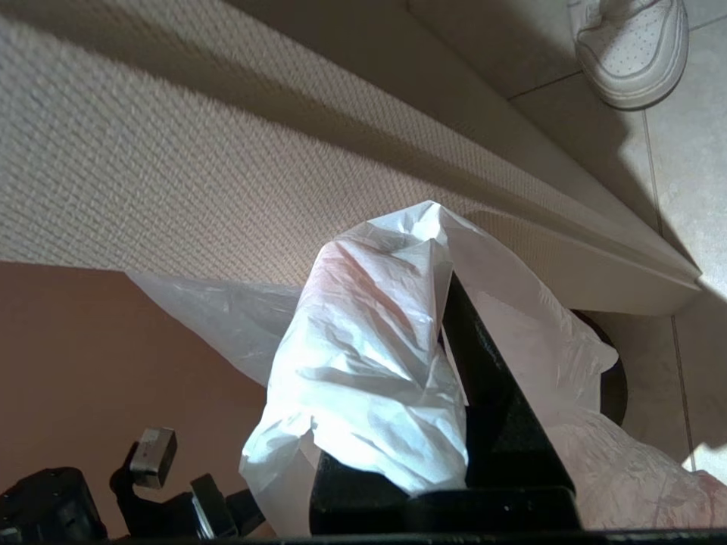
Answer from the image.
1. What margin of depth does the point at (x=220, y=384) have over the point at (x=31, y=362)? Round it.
About 7 inches.
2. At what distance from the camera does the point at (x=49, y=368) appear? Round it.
About 24 inches.
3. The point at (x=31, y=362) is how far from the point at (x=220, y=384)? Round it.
About 10 inches.
